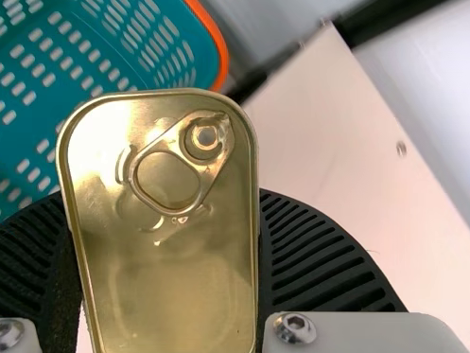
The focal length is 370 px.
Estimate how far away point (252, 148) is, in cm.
9.9
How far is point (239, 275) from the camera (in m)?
0.107
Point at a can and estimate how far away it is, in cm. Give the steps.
Location: (180, 317)
Endpoints: (75, 246), (258, 233)
Size in the image = √((258 - 75)² + (246 - 233)²) = 183 px
True size ≈ 5.2 cm
Depth = focal length · true size / size in the image = 370 · 5.2 / 183 = 10.5 cm
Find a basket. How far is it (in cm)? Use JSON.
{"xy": [0, 89], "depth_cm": 49.2}
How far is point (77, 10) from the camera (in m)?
0.520
